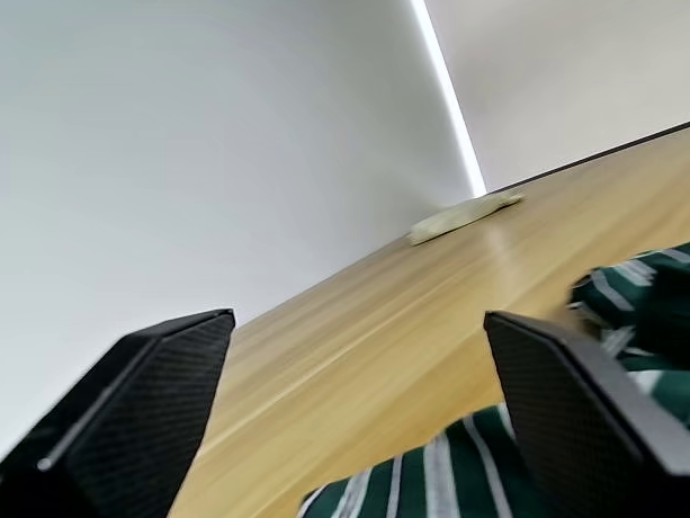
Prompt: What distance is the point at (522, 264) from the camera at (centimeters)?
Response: From where the picture was taken, the point at (522, 264) is about 35.3 cm away.

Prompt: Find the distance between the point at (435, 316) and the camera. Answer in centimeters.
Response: Along the camera's viewing axis, the point at (435, 316) is 32.1 cm out.

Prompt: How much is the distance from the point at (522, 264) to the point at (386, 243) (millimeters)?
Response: In the real scene, the point at (522, 264) and the point at (386, 243) are separated by 467 mm, point to point.

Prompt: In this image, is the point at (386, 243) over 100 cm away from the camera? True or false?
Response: false

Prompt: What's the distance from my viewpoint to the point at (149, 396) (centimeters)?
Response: In this image, the depth of the point at (149, 396) is roughly 6.3 cm.

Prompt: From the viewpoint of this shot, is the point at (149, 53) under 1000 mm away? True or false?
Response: true

